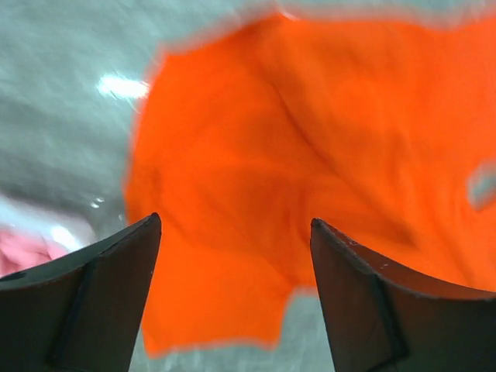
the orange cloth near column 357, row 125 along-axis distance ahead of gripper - 155 mm
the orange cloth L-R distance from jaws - 112 mm right
